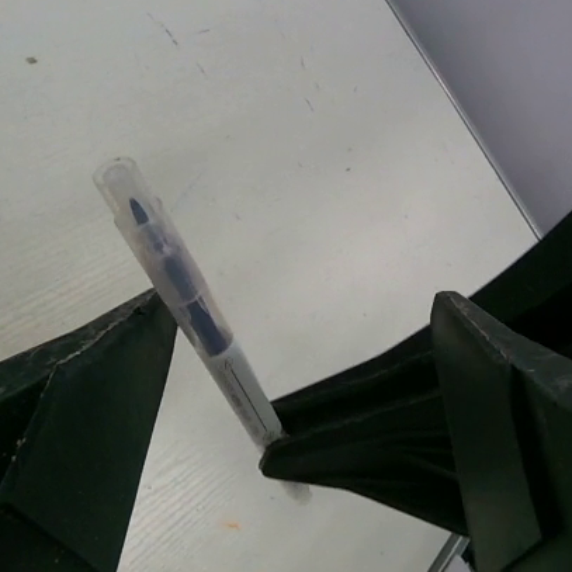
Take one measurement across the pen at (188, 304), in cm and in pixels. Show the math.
Real span ~ 1.0 cm
Opposite edges: (173, 314), (209, 292)
Span in pixels = sqrt((209 - 173)**2 + (314 - 292)**2) = 42 px
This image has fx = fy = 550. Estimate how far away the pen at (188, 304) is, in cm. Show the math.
Distance = focal length * real span / span in pixels = 550 * 1.0 / 42 = 13.1 cm
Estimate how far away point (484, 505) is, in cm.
10.3
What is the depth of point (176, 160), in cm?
41.7
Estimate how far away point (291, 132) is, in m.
0.49
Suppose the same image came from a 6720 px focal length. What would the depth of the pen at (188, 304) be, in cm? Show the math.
Distance = focal length * real span / span in pixels = 6720 * 1.0 / 42 = 160.0 cm
